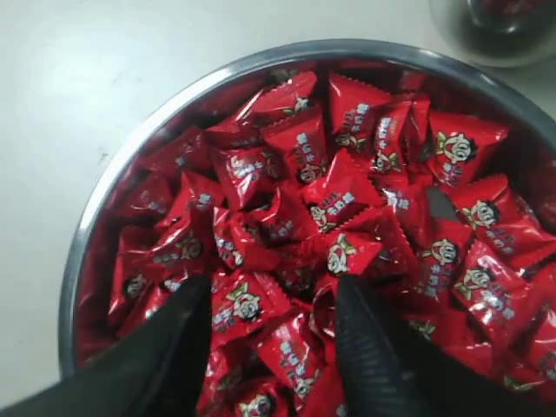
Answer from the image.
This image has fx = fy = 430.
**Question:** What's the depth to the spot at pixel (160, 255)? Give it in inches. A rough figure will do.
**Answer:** Approximately 8 in.

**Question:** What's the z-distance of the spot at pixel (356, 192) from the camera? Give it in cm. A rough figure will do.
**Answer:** Approximately 19 cm.

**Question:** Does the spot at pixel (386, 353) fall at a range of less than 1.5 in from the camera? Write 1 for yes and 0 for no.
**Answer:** 0

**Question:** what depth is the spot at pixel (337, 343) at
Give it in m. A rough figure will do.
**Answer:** Approximately 0.11 m.

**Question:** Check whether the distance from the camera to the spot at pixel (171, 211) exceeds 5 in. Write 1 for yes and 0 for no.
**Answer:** 1

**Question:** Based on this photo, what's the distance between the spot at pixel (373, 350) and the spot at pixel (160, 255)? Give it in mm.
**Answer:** Approximately 128 mm.

